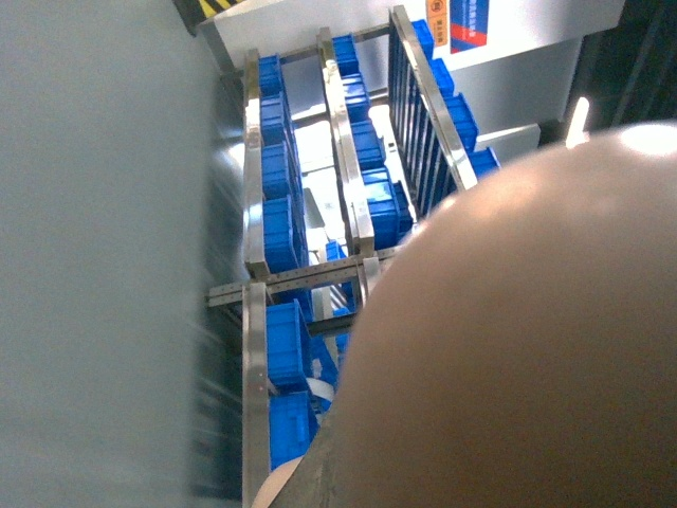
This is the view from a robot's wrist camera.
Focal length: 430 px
Give me the range from the camera to pixel <421, 267>. No need to be exact.
0.07 meters.
I want to know how far pixel <584, 457> is from the camera. No need to be exact.
0.05 meters.
What's the depth of pixel <333, 436> in this frame? No need to be exact.
0.07 meters.
